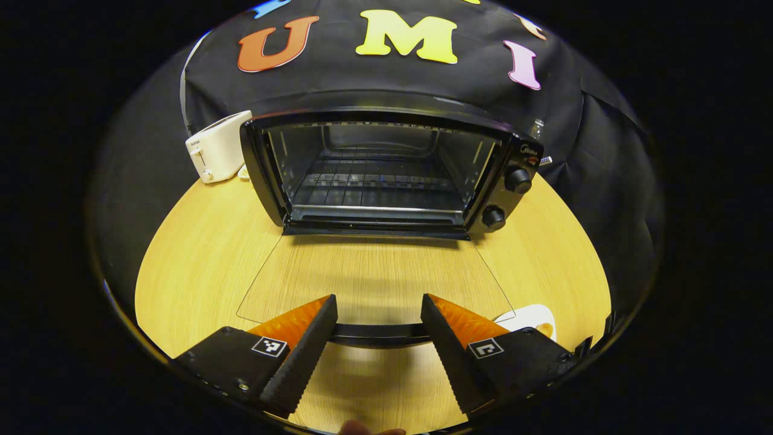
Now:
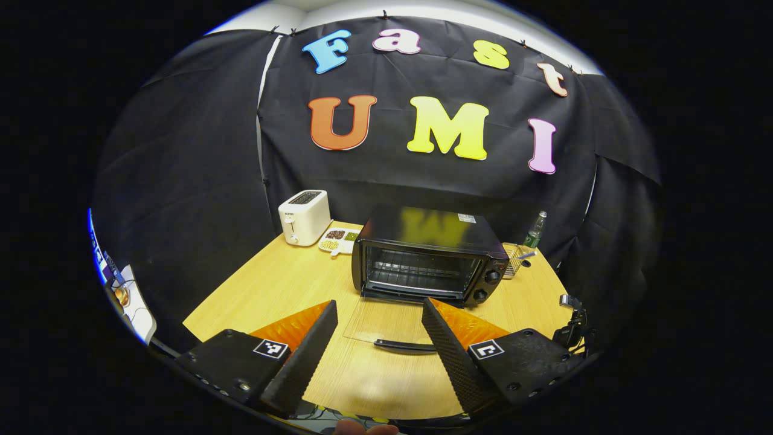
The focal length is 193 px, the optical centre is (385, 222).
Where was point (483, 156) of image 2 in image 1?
[453, 60]
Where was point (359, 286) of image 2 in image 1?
[278, 218]
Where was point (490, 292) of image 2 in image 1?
[510, 209]
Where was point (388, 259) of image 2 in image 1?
[328, 169]
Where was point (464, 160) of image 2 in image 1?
[429, 62]
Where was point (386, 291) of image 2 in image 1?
[327, 221]
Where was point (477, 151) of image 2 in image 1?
[445, 55]
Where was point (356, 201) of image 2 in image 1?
hidden
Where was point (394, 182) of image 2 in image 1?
[338, 90]
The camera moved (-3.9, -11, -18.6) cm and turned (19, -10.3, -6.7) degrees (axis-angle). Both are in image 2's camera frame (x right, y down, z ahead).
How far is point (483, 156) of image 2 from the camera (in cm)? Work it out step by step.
In image 1: (453, 60)
Lens distortion: too large to triangulate
Estimated depth: about 69.0 cm
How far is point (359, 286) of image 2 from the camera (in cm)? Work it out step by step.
In image 1: (278, 218)
Lens distortion: too large to triangulate
Estimated depth: about 42.8 cm
